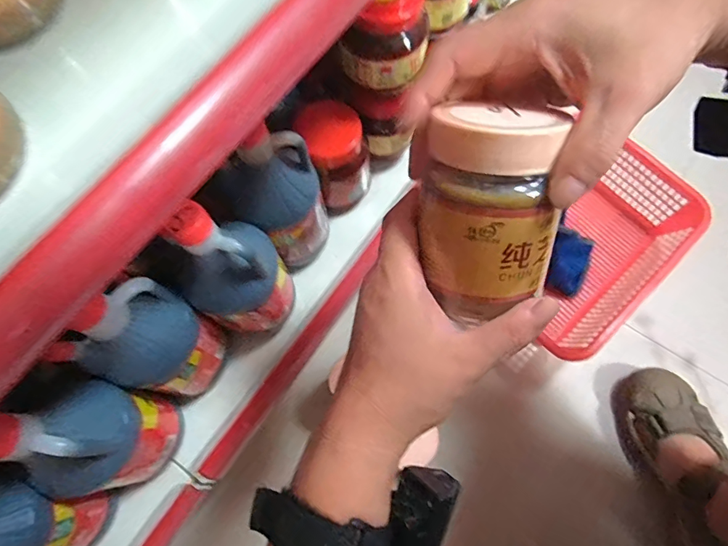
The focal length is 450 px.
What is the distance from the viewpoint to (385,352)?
23.4 centimetres

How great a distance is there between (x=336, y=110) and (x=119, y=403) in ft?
1.108

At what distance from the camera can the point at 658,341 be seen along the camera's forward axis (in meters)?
0.673

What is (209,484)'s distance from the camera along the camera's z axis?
0.479 metres

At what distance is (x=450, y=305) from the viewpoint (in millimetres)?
248

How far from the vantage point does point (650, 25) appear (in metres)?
0.199

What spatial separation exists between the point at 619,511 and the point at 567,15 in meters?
0.654

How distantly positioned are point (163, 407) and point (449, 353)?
1.030ft

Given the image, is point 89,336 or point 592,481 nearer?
point 89,336

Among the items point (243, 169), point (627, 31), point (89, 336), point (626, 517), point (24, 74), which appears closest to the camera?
point (627, 31)

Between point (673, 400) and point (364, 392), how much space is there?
57.0 cm

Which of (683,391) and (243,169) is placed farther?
(683,391)

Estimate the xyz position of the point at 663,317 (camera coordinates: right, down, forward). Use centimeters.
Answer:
(46.1, 6.8, 67.2)

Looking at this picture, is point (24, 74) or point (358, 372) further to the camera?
point (24, 74)

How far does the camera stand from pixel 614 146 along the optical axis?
0.637ft

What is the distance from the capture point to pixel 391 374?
0.232m

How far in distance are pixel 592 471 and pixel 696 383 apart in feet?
0.703

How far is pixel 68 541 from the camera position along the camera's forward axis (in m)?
0.374

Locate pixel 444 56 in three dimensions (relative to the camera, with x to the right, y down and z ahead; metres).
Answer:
(0.039, -0.103, 0.213)

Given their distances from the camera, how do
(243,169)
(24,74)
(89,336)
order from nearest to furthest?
(24,74) < (89,336) < (243,169)

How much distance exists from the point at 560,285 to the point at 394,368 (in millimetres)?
541

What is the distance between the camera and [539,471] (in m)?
0.637

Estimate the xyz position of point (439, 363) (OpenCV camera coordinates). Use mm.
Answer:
(39, 47, 229)
